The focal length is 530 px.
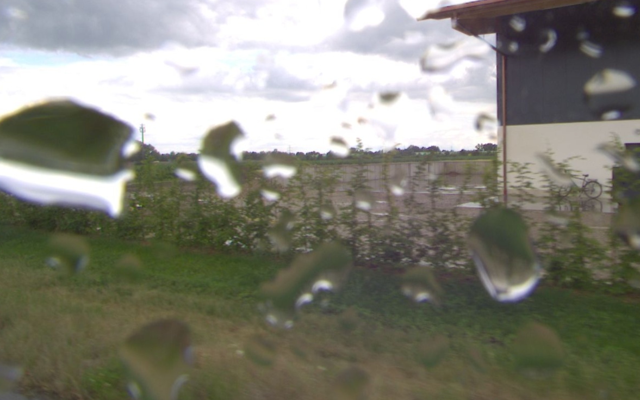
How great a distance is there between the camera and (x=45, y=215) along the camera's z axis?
1505 centimetres

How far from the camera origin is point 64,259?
37.6 ft

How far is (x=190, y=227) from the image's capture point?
1126cm

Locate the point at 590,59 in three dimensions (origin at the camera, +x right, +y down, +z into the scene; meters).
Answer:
(11.12, -5.55, 20.44)

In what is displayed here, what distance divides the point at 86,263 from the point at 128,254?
75cm

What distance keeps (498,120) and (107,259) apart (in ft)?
58.0

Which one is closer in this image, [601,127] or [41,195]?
[41,195]

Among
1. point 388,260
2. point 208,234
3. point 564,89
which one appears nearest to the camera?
point 388,260

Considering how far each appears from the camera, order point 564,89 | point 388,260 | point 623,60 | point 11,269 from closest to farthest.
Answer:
point 388,260
point 11,269
point 623,60
point 564,89

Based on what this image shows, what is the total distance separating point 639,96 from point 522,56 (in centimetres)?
516

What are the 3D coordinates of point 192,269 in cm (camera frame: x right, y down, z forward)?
(-214, 113, 968)

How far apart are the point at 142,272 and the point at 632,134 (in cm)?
1866

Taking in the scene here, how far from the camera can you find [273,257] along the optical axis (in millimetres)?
9652

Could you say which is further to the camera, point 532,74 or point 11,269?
point 532,74

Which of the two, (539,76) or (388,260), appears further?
(539,76)

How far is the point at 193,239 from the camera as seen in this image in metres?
11.0

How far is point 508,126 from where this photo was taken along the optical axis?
2286 cm

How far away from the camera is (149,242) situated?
1206cm

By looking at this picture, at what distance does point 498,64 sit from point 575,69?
136 inches

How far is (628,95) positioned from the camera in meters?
19.6

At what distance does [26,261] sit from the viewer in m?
10.6

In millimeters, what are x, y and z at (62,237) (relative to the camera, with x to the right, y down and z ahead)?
(-5855, 803, 13396)

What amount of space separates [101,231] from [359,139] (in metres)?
7.71
